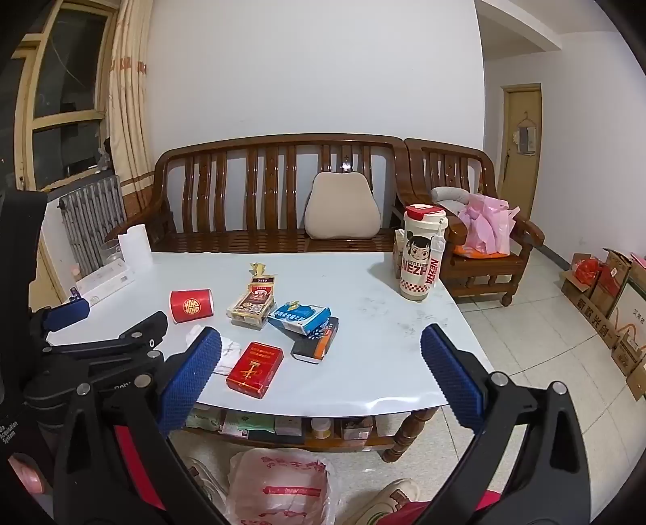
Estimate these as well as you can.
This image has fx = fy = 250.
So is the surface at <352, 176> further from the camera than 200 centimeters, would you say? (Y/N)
N

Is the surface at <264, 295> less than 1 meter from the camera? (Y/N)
Y

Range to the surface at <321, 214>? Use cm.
About 133.3 centimeters from the camera.

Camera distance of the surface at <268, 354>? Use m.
Around 0.359 meters.

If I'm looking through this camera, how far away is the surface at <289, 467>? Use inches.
It's roughly 18.9 inches from the lens.

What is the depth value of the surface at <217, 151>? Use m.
Depth: 1.410 meters.

